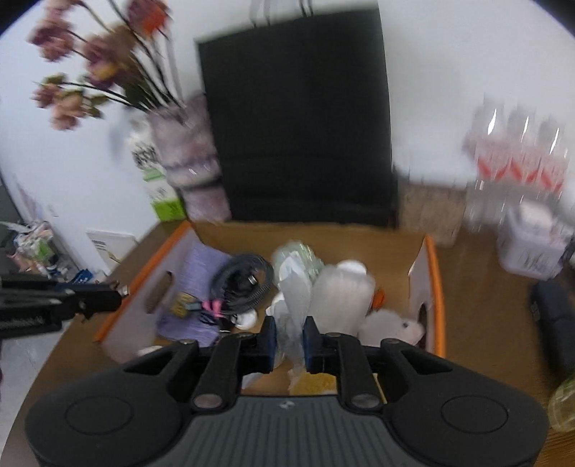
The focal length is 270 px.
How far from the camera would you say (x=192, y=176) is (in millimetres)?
410

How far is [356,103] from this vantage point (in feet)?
0.847

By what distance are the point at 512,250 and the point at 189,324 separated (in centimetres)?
45.3

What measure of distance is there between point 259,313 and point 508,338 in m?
0.307

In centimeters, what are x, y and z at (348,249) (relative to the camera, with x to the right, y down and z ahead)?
(7.4, -1.2, 32.5)

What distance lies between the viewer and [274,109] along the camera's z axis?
0.991ft

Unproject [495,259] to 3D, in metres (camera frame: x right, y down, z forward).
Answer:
(0.311, 0.001, 0.312)

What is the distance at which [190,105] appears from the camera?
1.110 ft

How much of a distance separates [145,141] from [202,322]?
36.3cm

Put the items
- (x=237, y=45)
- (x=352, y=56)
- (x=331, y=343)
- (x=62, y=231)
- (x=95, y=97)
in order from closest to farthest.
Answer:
(x=331, y=343) < (x=352, y=56) < (x=237, y=45) < (x=95, y=97) < (x=62, y=231)

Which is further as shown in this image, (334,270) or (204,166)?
(204,166)

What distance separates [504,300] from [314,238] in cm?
27.1

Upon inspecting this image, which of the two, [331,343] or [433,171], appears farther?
[433,171]

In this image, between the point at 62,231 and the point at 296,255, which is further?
the point at 62,231

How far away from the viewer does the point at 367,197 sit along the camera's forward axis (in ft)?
1.108

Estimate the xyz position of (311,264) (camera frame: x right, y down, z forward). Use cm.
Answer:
(2.7, 0.7, 31.0)

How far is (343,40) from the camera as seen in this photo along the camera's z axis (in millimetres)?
210

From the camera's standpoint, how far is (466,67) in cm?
24.0

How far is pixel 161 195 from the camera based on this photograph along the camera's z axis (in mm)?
501

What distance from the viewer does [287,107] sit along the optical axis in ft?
0.964

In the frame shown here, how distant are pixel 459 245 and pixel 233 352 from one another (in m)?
0.389

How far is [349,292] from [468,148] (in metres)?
0.294

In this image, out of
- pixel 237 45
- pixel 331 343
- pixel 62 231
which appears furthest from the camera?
pixel 62 231
